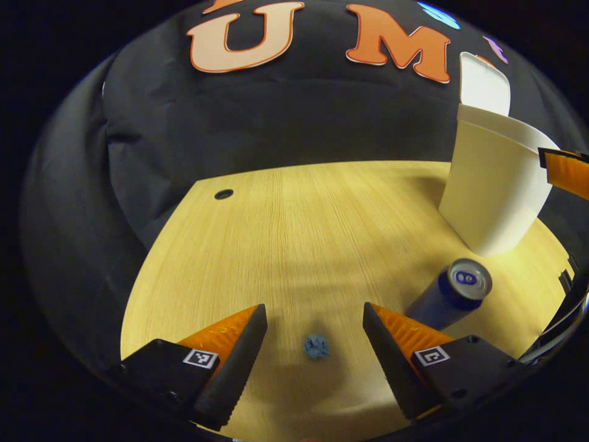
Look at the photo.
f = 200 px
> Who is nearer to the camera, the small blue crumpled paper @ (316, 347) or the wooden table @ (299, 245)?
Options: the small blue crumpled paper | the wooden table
the small blue crumpled paper
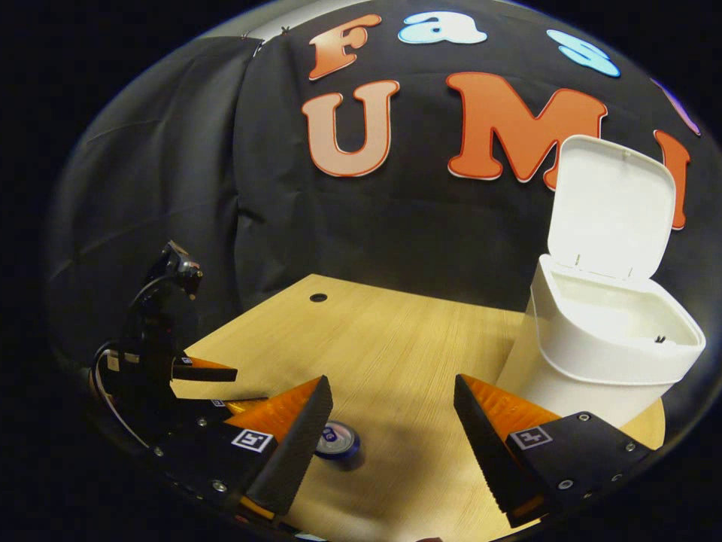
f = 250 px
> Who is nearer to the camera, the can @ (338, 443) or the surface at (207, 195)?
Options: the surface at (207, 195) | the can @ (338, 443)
the can @ (338, 443)
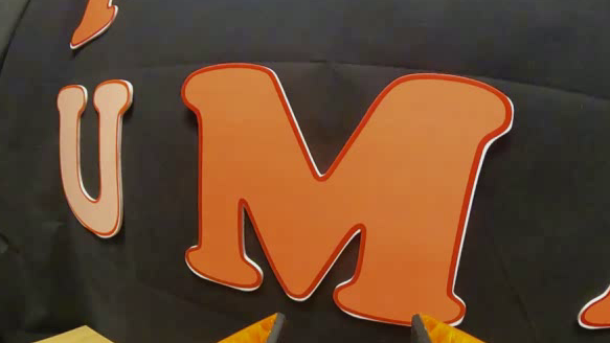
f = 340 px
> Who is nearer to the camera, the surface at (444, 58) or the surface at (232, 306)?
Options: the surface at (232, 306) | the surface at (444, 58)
the surface at (444, 58)
